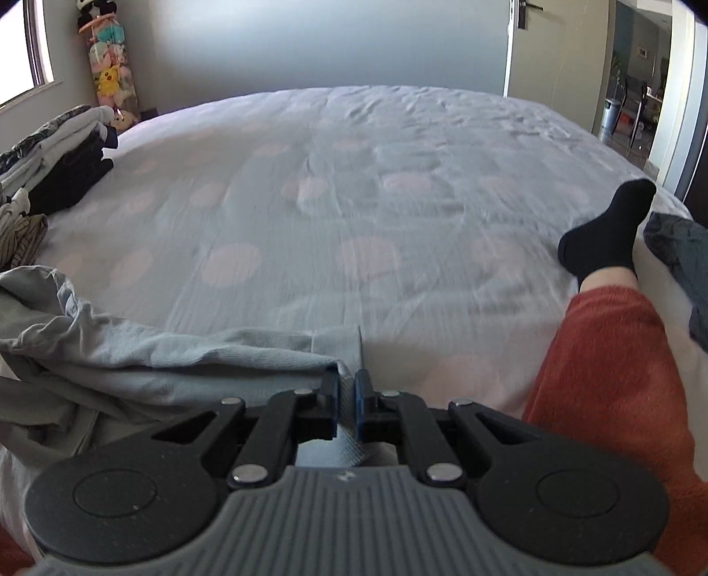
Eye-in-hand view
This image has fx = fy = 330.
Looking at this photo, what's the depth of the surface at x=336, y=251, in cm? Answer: approx. 35.9 cm
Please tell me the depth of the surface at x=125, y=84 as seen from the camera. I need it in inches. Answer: approx. 55.5 in
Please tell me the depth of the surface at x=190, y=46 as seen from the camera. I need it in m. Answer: approx. 1.410 m
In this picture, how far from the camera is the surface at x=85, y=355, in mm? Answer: approx. 171 mm
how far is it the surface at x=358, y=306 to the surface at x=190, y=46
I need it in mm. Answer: approx. 2128 mm
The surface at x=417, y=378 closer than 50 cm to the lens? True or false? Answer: true
